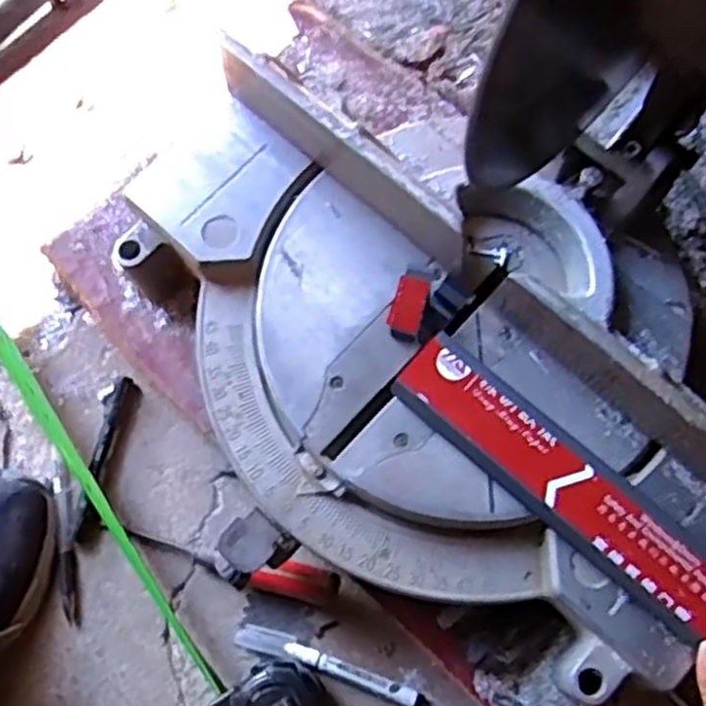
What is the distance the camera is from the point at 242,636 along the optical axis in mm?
568

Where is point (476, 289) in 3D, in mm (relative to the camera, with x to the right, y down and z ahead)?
(82, -42, 516)

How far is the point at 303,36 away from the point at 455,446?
38.9 centimetres

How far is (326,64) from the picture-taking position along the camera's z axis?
2.164 ft

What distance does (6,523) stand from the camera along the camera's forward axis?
0.57 metres

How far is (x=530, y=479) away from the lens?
45.9 cm

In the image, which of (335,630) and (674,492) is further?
(335,630)

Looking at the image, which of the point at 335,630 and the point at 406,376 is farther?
the point at 335,630

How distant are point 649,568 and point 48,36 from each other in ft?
2.23

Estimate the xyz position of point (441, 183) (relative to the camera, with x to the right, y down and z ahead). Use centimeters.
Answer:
(5.8, -11.1, 50.9)

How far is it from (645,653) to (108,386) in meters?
0.43

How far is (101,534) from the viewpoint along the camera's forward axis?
0.60 m

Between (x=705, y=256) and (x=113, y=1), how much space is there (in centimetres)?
56.1

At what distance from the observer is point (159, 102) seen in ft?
2.25

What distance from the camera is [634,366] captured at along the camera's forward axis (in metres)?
0.43

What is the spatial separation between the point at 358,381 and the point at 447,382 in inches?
2.39

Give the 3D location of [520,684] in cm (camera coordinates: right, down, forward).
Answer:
(11.1, 21.9, 51.2)

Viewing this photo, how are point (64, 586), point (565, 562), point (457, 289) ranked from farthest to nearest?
point (64, 586), point (457, 289), point (565, 562)

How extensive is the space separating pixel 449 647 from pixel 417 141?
1.146ft

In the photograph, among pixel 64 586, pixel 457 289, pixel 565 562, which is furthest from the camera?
pixel 64 586

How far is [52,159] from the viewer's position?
2.257 ft

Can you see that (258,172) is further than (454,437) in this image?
Yes

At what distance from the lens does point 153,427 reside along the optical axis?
61.7 centimetres
